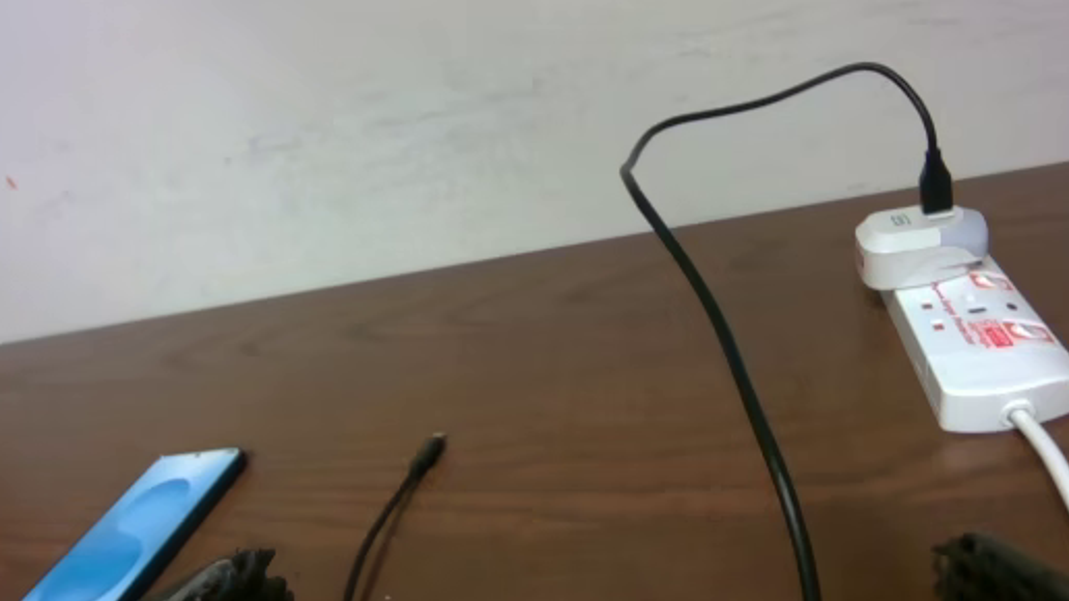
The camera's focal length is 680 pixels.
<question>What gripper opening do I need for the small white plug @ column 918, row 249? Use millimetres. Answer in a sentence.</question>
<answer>In reality, the small white plug @ column 918, row 249 is 44mm wide.</answer>
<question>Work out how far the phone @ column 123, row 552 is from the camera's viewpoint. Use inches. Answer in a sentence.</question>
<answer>The phone @ column 123, row 552 sits 15.0in from the camera.</answer>
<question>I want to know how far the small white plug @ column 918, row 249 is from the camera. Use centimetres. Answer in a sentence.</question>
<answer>In camera coordinates, the small white plug @ column 918, row 249 has a depth of 38.0cm.</answer>
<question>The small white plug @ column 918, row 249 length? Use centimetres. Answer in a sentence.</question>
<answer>The longest visible dimension of the small white plug @ column 918, row 249 is 7.0cm.</answer>
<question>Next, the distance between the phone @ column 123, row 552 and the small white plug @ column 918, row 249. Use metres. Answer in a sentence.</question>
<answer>The segment joining the phone @ column 123, row 552 and the small white plug @ column 918, row 249 has a length of 0.486m.</answer>
